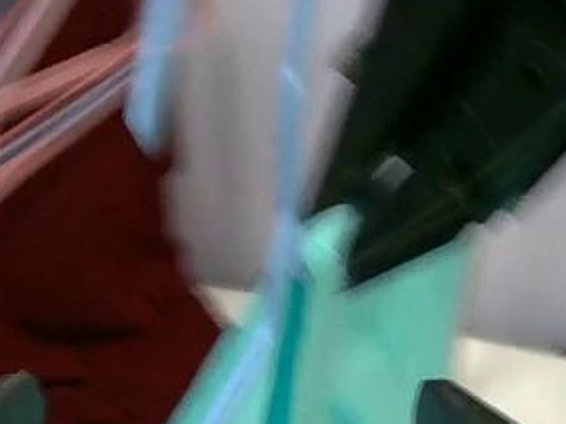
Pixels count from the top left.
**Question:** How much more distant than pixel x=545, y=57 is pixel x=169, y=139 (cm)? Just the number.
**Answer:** 63.2

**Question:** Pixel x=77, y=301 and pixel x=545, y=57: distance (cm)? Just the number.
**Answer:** 56.9

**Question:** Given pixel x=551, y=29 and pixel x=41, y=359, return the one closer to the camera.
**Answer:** pixel x=551, y=29

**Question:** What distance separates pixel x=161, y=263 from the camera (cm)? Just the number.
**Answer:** 77.5

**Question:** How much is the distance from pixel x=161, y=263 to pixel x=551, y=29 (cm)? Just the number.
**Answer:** 62.6

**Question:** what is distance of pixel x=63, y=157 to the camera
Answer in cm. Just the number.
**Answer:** 66.7

